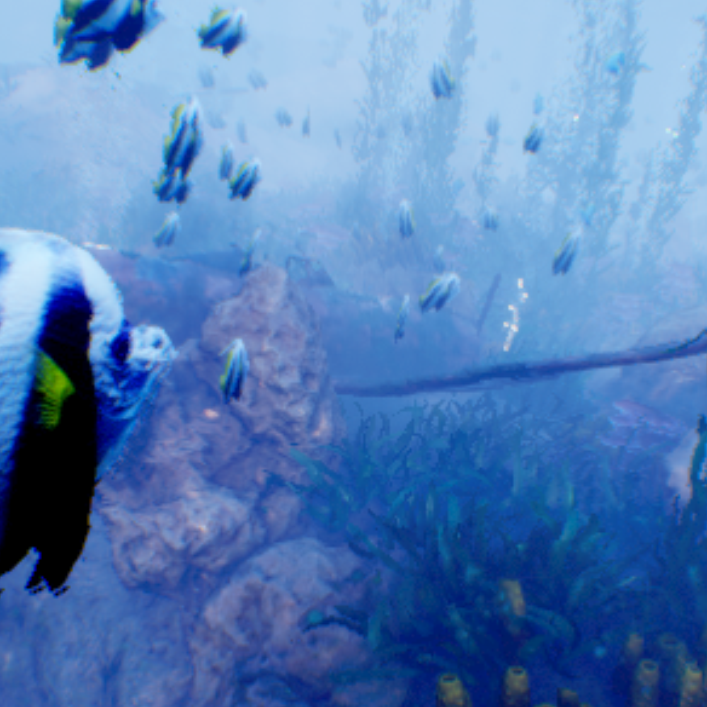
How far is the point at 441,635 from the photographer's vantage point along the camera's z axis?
582 cm

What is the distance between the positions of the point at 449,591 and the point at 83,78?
2359 centimetres

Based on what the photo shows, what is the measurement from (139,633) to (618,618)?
488 cm

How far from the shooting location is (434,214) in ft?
70.6

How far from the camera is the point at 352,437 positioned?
9.52 metres

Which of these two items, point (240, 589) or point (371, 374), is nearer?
point (240, 589)

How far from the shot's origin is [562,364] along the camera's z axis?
7.99m

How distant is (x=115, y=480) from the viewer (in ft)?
26.9

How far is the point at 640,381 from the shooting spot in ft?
39.0

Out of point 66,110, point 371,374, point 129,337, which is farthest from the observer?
point 66,110

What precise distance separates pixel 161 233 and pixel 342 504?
13.3 feet

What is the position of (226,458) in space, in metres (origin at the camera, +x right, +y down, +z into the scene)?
(-1.43, 1.26, 8.85)

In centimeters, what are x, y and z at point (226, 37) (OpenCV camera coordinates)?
(-90, -224, 603)

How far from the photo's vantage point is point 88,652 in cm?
824

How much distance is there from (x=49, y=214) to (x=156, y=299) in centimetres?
1207

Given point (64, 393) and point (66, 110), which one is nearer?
point (64, 393)

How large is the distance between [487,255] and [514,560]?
47.9 feet

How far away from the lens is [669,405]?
11.5 meters

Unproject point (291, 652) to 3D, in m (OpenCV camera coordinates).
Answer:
(-0.52, 2.60, 6.42)

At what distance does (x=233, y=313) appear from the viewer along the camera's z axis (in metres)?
8.66

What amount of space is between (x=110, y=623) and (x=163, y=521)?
5.14 ft

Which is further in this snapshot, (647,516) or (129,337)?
(647,516)

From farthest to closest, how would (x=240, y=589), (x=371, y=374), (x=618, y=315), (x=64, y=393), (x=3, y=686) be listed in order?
(x=618, y=315)
(x=371, y=374)
(x=3, y=686)
(x=240, y=589)
(x=64, y=393)
